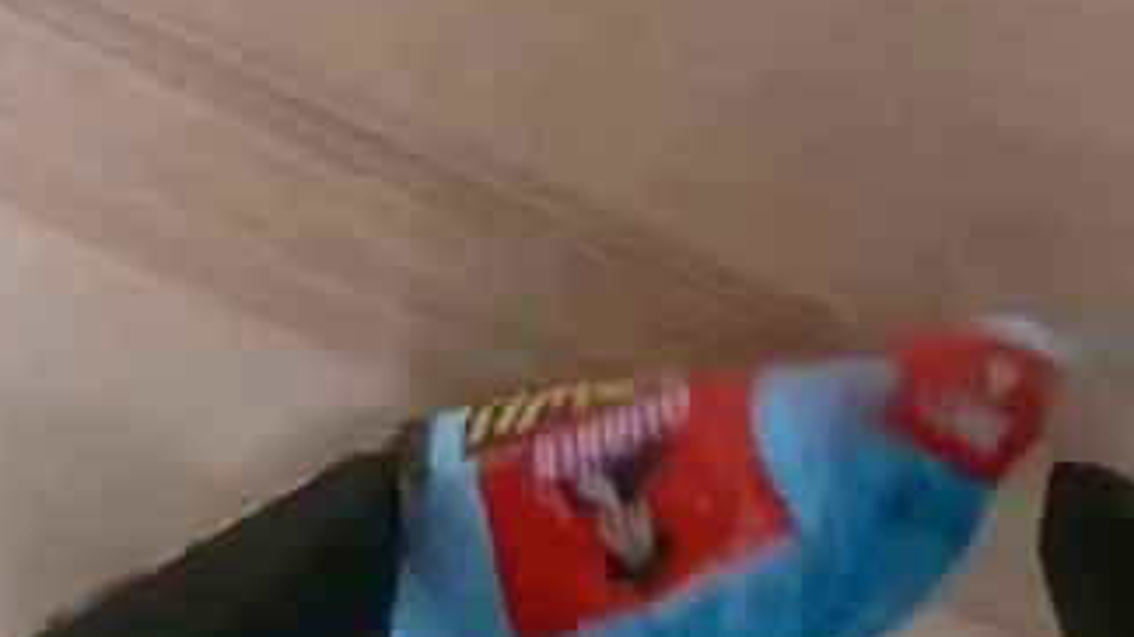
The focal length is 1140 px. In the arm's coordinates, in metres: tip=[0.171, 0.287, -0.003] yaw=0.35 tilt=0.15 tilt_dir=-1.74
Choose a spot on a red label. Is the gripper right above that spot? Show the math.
Red label: at (670, 558)
Going straight down, the gripper lands at: (736, 494)
Offset right in the picture ≈ -0.006 m
Offset up in the picture ≈ 0.004 m
Picture right, in the arm's axes = (cos(yaw), sin(yaw)) = (cos(0.35), sin(0.35)) = (0.939, 0.343)
Picture up, in the arm's axes = (-sin(yaw), cos(yaw)) = (-0.343, 0.939)
Move = offset right · picture right + offset up · picture up = -0.006 · (0.939, 0.343) + 0.004 · (-0.343, 0.939) = (-0.007, 0.002) m
Goal = tip + move = (0.171, 0.287) + (-0.007, 0.002) = (0.164, 0.289) m
Length of the move = √((-0.007)² + 0.002²) = 0.007 m
Lined up (within 0.02 m)? 0.007 < 0.02, so yes
